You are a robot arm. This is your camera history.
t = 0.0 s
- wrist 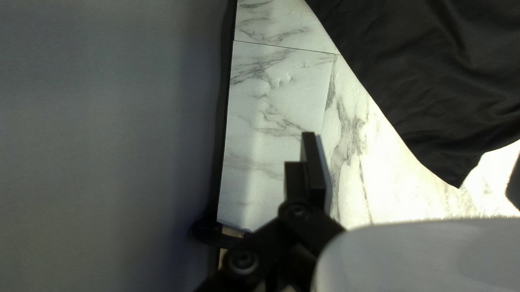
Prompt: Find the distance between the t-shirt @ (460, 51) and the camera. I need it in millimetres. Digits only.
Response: 403

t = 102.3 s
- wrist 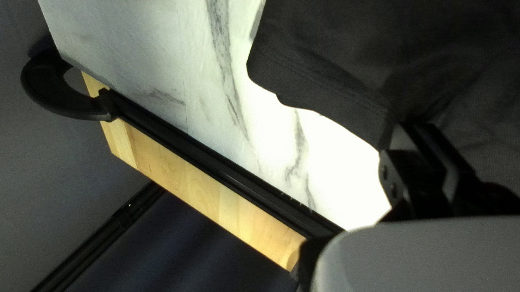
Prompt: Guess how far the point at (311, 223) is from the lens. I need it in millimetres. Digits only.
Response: 275

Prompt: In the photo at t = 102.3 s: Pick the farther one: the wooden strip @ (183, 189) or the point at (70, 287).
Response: point at (70, 287)

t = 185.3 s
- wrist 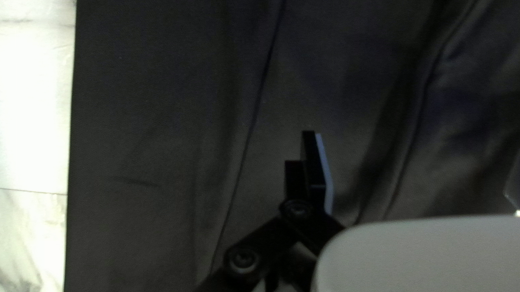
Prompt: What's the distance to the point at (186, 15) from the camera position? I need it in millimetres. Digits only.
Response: 183

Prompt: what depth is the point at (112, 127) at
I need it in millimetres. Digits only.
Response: 213

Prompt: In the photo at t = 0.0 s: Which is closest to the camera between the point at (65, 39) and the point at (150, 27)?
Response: point at (65, 39)

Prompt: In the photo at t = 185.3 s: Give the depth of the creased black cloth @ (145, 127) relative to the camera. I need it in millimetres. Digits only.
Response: 208

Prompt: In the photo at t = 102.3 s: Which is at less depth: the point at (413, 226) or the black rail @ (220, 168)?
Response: point at (413, 226)

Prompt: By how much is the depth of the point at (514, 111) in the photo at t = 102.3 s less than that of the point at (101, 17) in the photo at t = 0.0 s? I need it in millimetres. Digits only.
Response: 224

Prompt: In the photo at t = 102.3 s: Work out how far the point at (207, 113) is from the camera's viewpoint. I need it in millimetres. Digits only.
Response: 269

